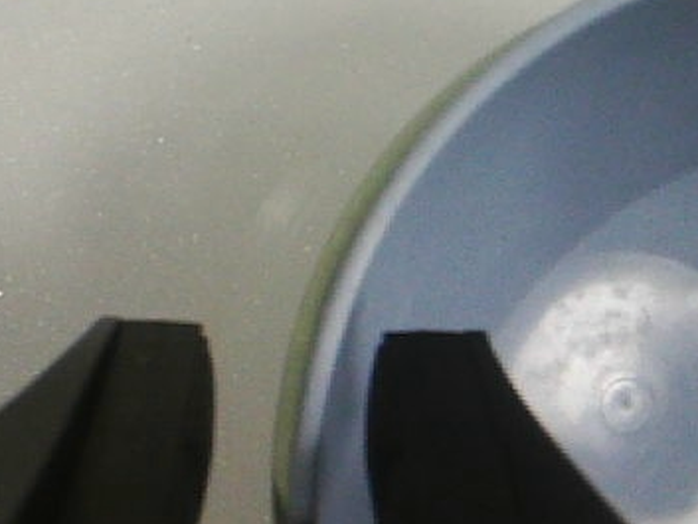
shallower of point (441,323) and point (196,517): point (196,517)
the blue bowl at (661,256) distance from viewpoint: 17.1 cm
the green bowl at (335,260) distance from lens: 11.9 cm
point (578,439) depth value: 17.2 cm
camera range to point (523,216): 15.4 cm
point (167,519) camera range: 8.1 cm
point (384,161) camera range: 12.6 cm
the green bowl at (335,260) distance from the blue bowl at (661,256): 7.6 cm
